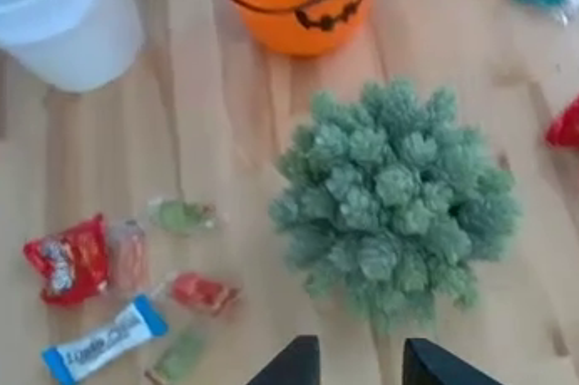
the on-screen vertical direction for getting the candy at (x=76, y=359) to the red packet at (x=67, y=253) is up
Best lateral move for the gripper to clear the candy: right.
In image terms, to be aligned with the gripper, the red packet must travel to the right.
